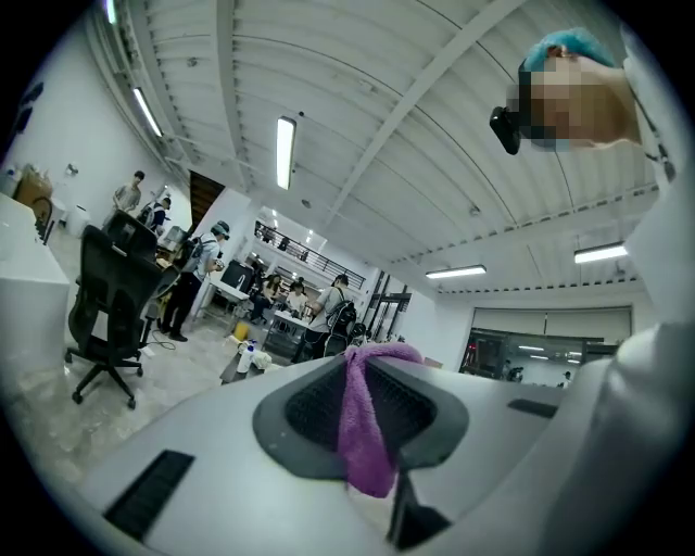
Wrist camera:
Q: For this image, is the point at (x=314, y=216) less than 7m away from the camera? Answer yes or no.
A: Yes.
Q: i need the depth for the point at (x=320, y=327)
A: 193.3cm.
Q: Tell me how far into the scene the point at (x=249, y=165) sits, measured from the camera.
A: 207.5cm.
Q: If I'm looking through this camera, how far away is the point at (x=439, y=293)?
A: 456.3cm.
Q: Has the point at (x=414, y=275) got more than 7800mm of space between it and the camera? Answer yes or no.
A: No.
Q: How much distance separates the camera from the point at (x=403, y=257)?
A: 356.9cm.
